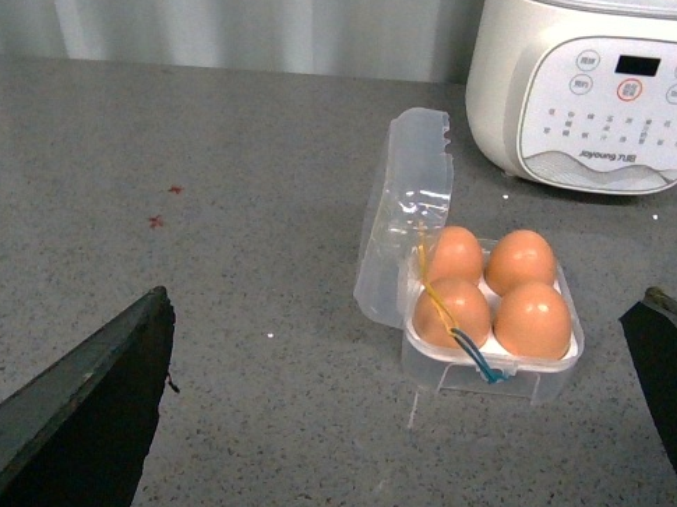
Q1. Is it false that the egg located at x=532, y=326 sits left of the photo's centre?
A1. yes

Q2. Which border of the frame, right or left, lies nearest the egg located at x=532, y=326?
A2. right

